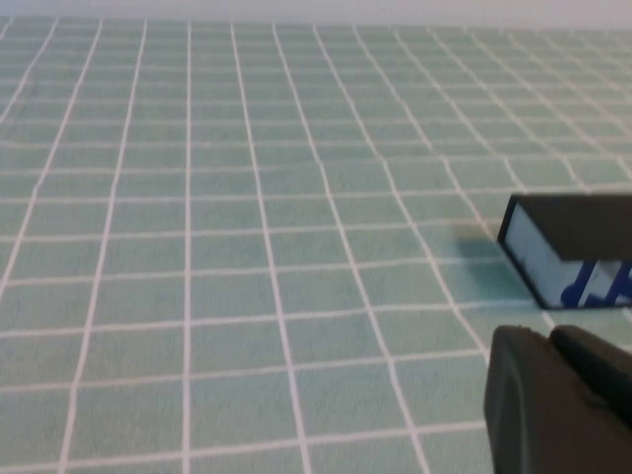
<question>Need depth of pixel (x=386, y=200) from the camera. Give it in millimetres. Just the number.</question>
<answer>418</answer>
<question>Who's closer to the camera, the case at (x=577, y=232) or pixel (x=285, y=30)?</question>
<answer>case at (x=577, y=232)</answer>
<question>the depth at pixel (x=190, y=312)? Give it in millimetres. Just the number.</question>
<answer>316</answer>
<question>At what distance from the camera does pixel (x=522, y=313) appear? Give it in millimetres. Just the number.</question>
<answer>329</answer>
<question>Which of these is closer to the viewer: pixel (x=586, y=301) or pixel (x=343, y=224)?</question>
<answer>pixel (x=586, y=301)</answer>
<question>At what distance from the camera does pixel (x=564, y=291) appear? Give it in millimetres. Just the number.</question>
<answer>323</answer>
